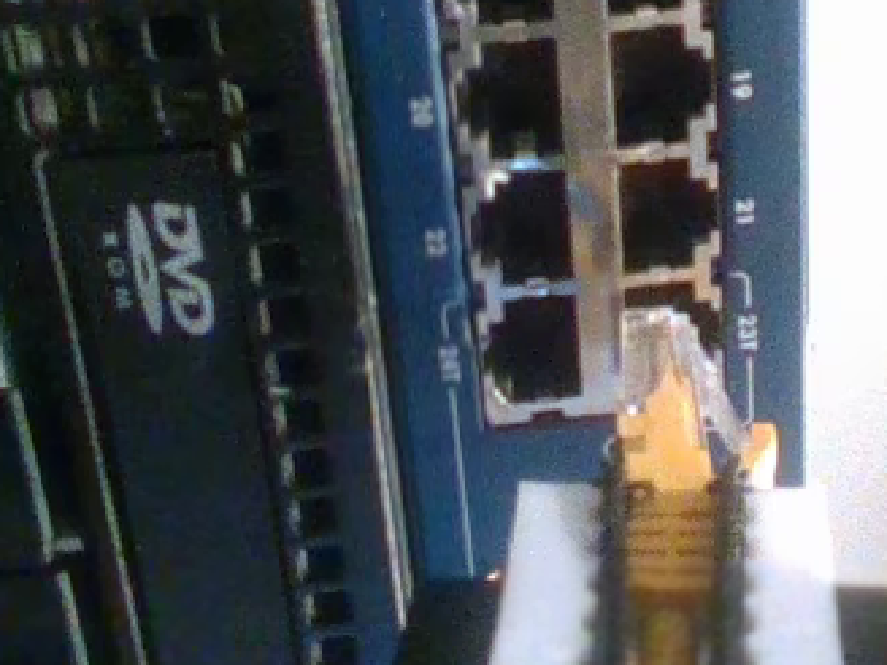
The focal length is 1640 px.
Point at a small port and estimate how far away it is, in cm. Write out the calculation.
Location: (658, 74)
Edges: (661, 28), (661, 139)
Span in the image = 139 - 28 = 111 px
Physical span ≈ 1.1 cm
Depth = focal length * physical span / span in the image = 1640 * 1.1 / 111 = 16.3 cm
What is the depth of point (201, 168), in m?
0.146
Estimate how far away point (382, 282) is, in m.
0.164
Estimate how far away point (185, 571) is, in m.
0.163
